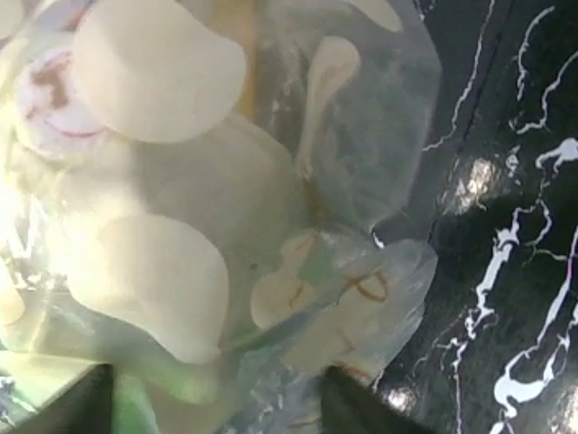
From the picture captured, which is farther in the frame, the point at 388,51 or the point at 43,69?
the point at 388,51

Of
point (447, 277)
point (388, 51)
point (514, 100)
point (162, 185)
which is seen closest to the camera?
point (162, 185)

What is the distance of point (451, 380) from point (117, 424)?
0.23 m

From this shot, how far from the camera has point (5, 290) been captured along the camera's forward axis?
0.13 m

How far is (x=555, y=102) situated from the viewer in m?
0.30

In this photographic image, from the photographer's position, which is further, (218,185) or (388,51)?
(388,51)

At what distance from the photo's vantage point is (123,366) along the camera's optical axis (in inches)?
5.43

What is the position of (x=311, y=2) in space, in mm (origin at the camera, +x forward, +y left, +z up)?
(146, -5, 46)

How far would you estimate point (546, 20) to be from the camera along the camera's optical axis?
1.008ft

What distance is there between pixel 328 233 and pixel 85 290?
55 mm

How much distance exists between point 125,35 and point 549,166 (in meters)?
0.23

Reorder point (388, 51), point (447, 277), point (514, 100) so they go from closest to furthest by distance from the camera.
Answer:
1. point (388, 51)
2. point (514, 100)
3. point (447, 277)

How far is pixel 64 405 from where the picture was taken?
0.348 ft

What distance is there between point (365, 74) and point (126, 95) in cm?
5.4

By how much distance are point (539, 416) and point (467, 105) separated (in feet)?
0.50

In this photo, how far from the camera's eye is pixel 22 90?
0.425 ft

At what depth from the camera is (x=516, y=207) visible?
0.31 m

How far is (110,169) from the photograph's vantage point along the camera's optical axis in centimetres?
12.6

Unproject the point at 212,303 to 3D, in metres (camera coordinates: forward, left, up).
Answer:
(0.132, 0.016, -0.018)

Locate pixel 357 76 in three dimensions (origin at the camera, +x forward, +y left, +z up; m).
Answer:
(0.148, -0.015, 0.031)

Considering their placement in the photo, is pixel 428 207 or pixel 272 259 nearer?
pixel 272 259

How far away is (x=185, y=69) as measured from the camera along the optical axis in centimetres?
13.1

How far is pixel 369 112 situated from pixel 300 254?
1.40 inches
